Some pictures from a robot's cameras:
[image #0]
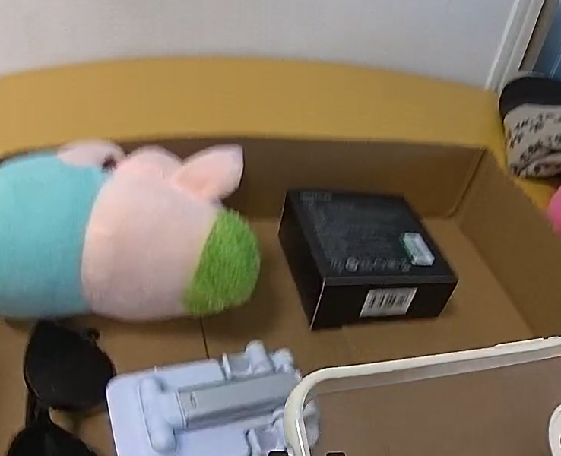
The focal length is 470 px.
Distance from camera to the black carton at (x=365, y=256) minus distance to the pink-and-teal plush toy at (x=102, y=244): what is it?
about 6.5 cm
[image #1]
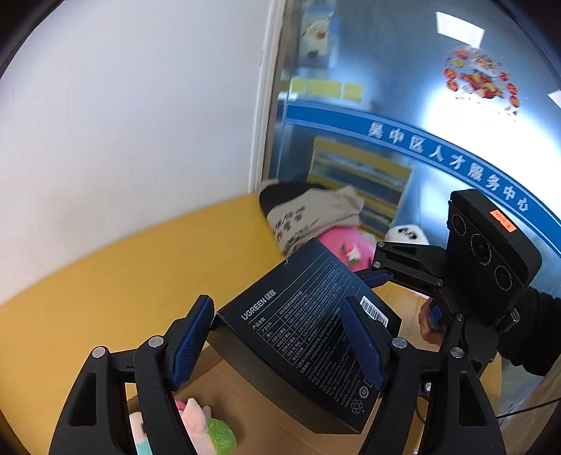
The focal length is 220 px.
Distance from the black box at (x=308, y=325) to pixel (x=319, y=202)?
about 54.0 cm
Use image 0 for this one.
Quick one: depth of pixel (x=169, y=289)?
about 25.0 cm
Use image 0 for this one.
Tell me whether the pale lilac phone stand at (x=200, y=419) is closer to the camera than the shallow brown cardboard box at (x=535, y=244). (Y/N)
Y
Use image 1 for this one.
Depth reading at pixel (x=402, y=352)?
about 6.6 cm
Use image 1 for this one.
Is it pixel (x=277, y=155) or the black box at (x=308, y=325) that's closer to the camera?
the black box at (x=308, y=325)
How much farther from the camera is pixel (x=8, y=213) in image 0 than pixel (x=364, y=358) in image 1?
14.9 cm
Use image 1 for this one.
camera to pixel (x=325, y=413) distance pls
about 8.6 cm
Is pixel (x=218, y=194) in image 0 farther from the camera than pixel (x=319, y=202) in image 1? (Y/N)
N
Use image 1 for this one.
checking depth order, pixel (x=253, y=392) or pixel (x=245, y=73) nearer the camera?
pixel (x=253, y=392)
